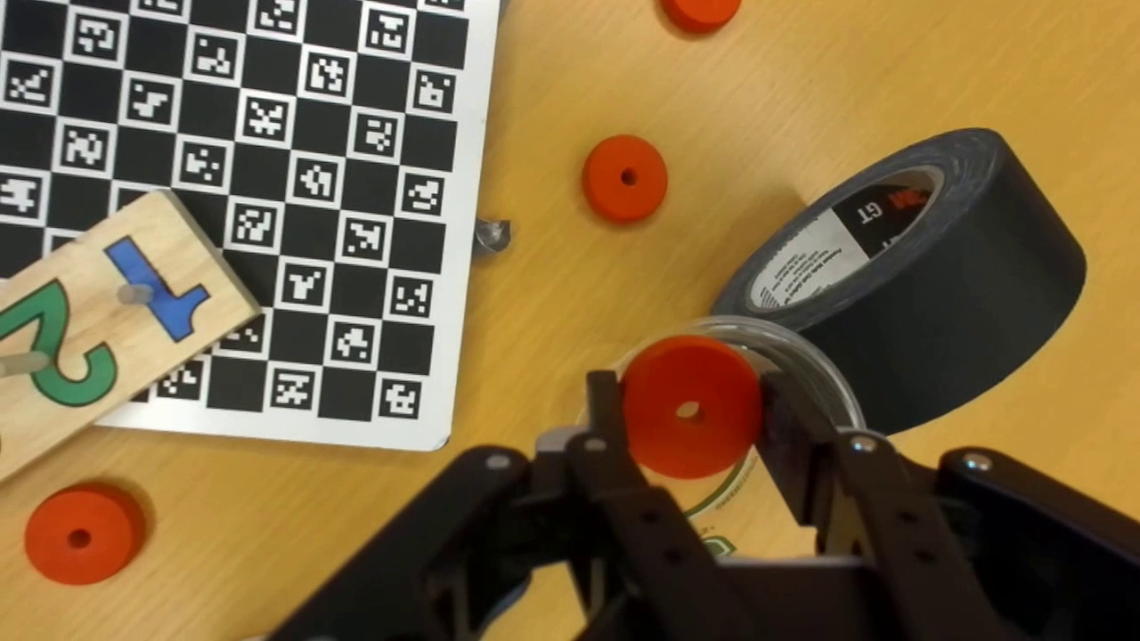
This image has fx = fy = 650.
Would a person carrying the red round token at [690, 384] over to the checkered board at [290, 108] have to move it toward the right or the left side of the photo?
Left.
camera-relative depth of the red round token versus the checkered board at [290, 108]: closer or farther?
Closer.
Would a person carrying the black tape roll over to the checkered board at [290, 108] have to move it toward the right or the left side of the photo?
Left.
